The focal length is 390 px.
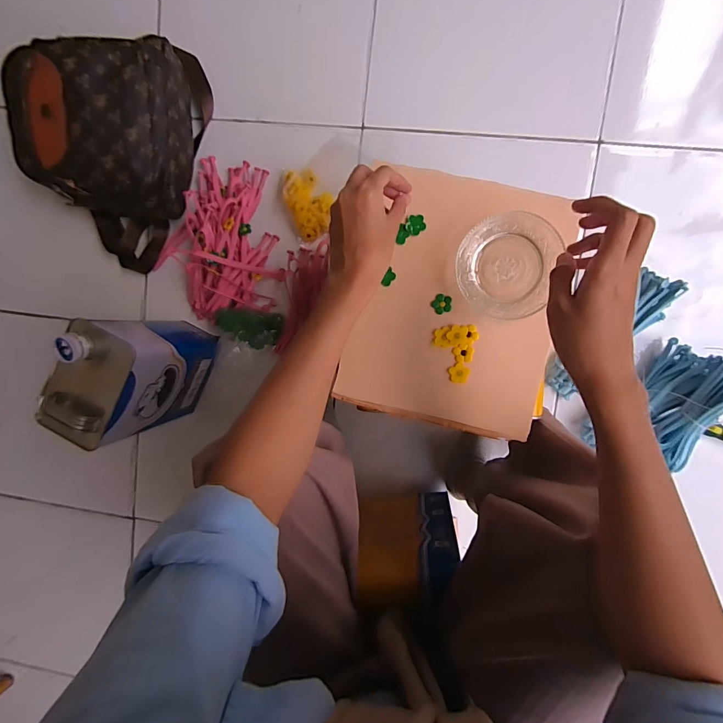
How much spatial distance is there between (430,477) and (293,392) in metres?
0.475

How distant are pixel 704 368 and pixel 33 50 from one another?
1.082 meters

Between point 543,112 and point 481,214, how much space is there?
14.39 inches

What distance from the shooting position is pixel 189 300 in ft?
2.353

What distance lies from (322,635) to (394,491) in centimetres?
36.7

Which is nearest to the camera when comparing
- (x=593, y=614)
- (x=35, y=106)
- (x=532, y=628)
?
(x=593, y=614)

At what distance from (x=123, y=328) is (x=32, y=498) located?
555 mm

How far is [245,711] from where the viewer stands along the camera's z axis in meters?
0.214

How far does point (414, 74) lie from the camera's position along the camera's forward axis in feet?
2.177

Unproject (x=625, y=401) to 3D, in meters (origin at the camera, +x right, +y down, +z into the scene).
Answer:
(0.182, 0.027, 0.263)

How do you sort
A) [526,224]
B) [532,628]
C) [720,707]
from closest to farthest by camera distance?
[720,707]
[532,628]
[526,224]

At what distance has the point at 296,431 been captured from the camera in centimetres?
30.6

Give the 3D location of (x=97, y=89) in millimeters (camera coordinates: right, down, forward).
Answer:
(-381, -394, 570)

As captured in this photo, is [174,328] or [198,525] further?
[174,328]

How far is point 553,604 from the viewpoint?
0.309 meters

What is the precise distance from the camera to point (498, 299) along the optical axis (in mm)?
436

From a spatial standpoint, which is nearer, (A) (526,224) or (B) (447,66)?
(A) (526,224)

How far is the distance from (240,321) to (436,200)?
41.8 cm

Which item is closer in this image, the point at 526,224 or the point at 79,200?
the point at 526,224

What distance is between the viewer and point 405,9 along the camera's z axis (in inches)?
25.35

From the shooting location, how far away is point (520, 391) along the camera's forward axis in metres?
0.441

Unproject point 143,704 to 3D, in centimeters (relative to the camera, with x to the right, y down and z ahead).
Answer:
(-9.3, 14.7, 16.7)

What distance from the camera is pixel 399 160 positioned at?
2.272 feet
